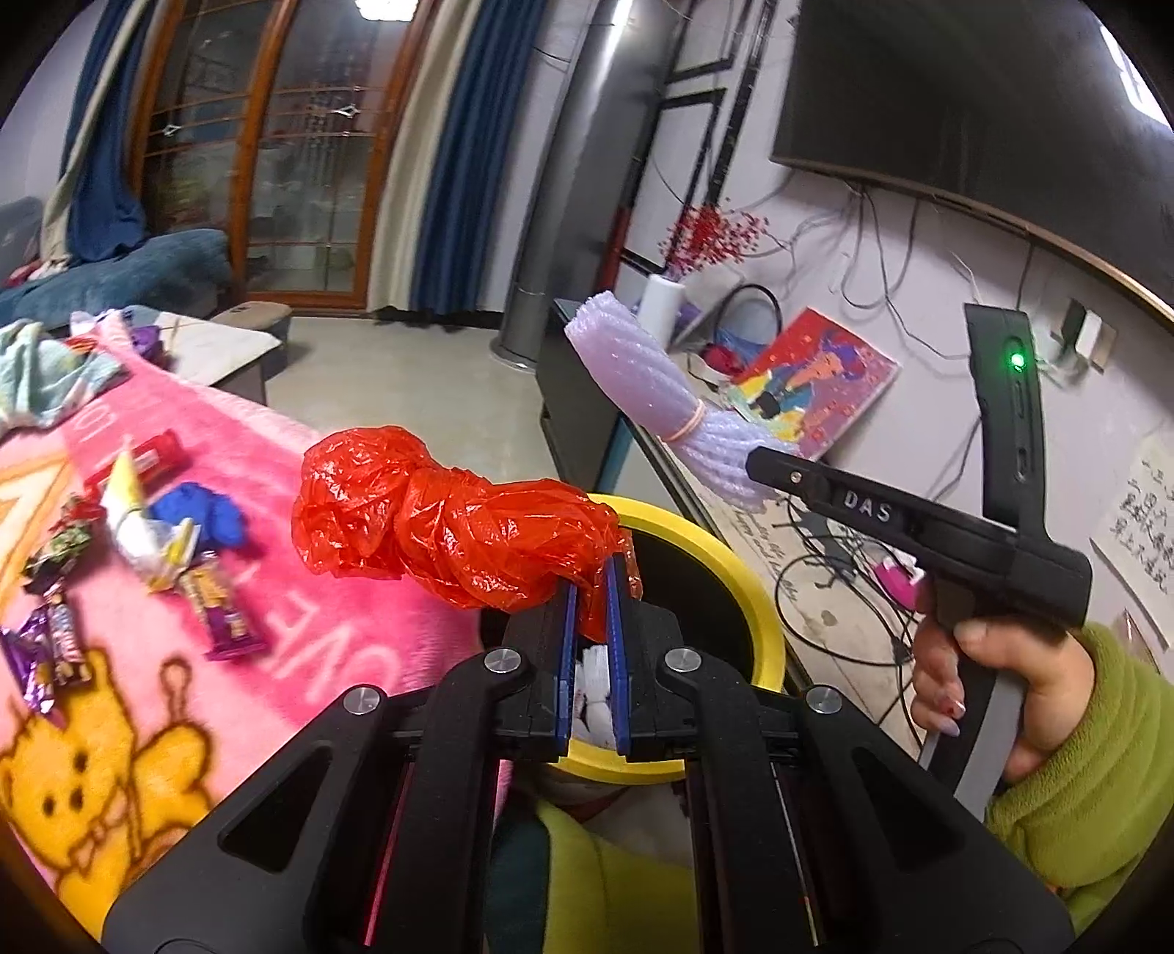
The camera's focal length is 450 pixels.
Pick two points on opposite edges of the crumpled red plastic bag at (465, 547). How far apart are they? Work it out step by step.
Physical size ≈ 4.2 cm
Endpoints: (452, 606), (482, 477)
Size in pixels = √((482 − 452)² + (606 − 477)²) = 132 px
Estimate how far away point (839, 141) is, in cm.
66.0
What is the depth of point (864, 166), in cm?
62.0
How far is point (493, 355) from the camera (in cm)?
197.7
